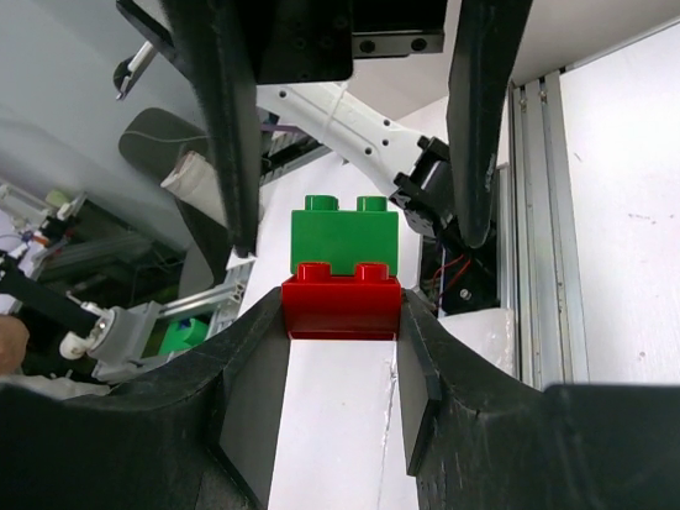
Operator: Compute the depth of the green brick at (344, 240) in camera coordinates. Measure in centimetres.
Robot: 14.0 cm
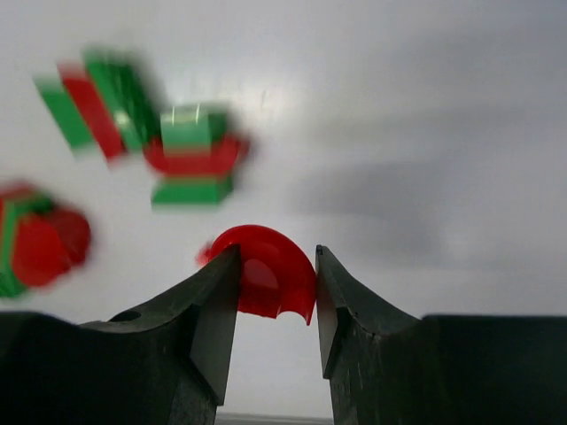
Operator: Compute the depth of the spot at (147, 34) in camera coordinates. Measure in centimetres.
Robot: 22.6 cm
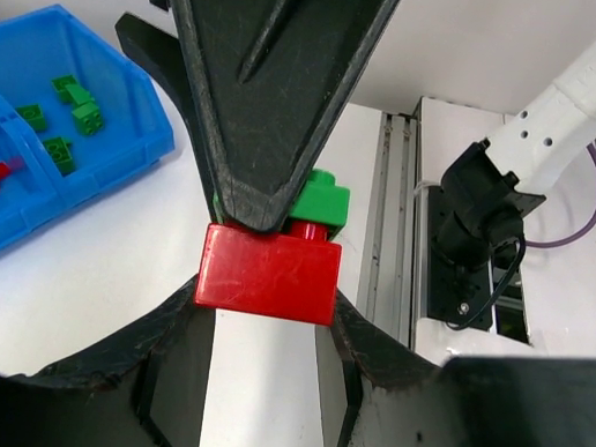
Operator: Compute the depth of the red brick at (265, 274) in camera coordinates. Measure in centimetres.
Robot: 10.4 cm
